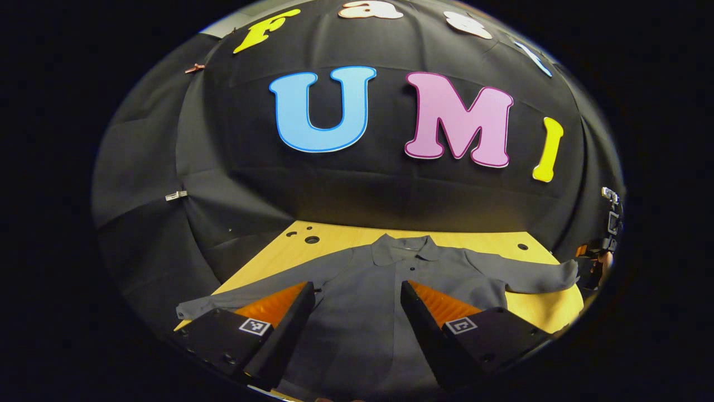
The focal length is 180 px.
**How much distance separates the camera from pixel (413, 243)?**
22.4 inches

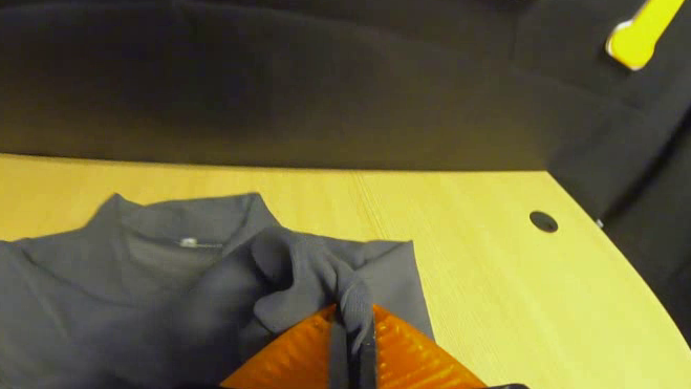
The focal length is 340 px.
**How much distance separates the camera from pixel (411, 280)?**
13.3 inches

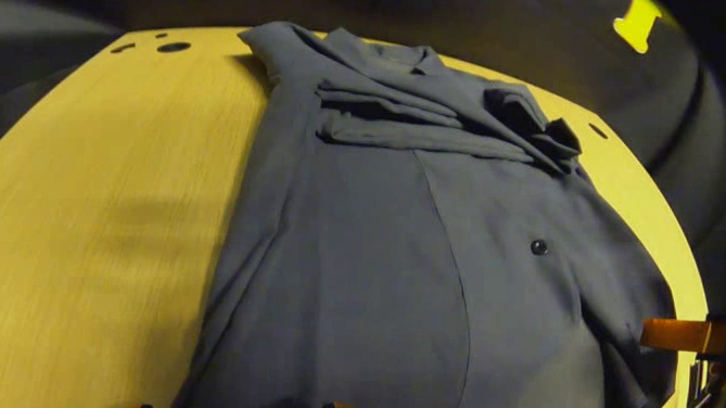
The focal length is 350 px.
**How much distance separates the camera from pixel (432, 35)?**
23.6 inches

